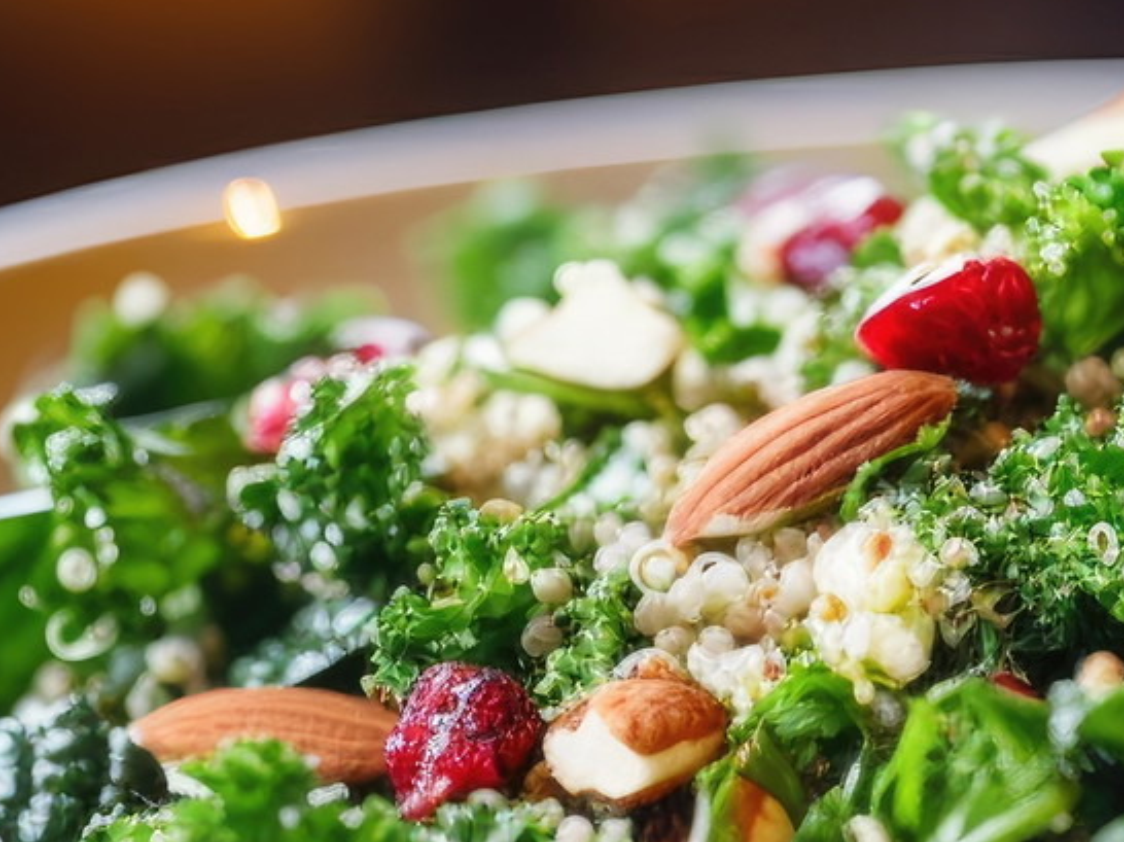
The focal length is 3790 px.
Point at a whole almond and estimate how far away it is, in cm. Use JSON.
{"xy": [805, 451], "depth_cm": 26.2}
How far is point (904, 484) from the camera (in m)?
0.26
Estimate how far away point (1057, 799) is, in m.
0.23
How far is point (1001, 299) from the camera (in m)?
0.27
